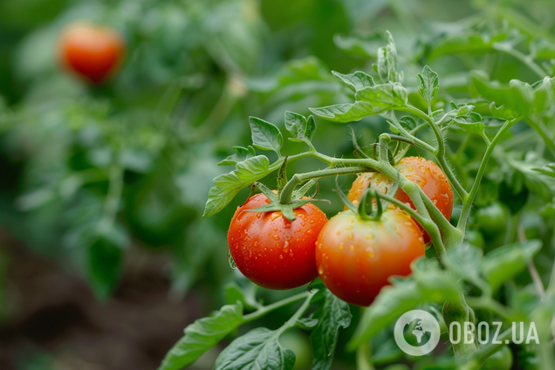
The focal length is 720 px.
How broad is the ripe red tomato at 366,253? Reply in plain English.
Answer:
In reality, the ripe red tomato at 366,253 is 6.2 cm wide.
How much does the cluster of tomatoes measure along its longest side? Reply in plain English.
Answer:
From one end to the other, the cluster of tomatoes is roughly 13.5 cm.
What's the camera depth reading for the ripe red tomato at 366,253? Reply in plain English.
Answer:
From where the picture was taken, the ripe red tomato at 366,253 is about 40.1 cm away.
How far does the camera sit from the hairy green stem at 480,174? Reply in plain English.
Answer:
The hairy green stem at 480,174 has a depth from the camera of 42.4 cm.
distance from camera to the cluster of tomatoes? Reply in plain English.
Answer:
The depth at the cluster of tomatoes is 40.7 cm.
